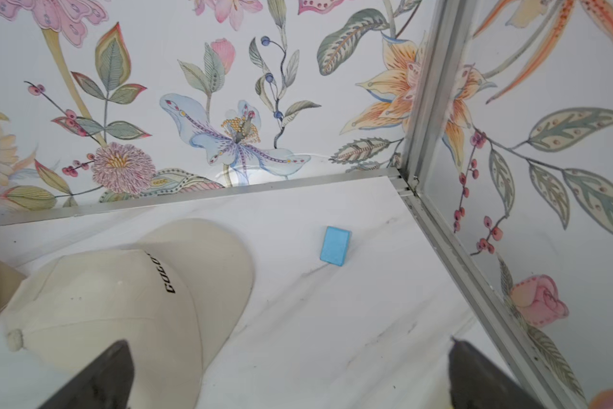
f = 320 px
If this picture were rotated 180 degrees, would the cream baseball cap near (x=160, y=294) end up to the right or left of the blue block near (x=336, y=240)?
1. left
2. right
2
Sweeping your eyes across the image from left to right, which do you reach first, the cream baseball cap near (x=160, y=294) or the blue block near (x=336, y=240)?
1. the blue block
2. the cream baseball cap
2
